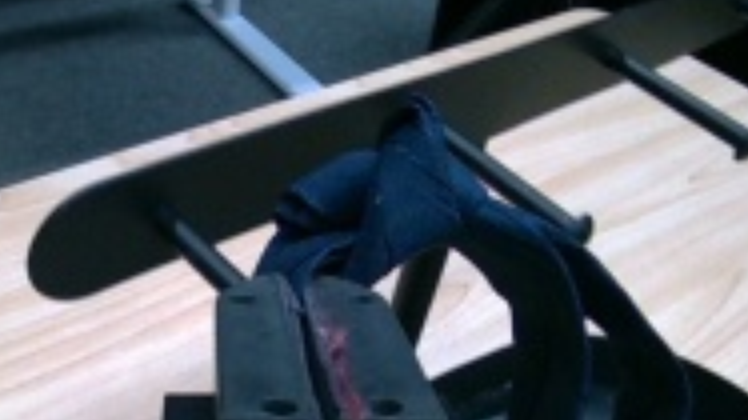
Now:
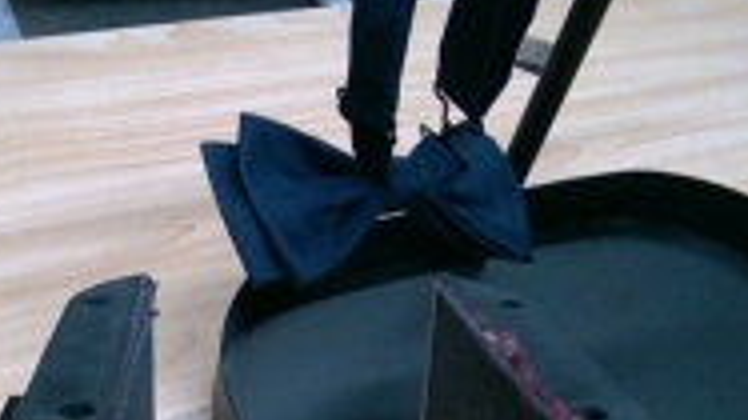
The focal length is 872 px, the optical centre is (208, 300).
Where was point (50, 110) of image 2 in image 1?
out of view
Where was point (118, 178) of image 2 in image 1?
out of view
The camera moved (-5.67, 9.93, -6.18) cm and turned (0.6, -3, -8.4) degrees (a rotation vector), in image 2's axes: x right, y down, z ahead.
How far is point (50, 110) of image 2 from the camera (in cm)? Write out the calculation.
Match in image 1: out of view, so can't triangulate
Estimated depth ≈ 44.1 cm
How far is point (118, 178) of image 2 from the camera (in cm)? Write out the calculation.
Match in image 1: out of view, so can't triangulate
Estimated depth ≈ 41.0 cm
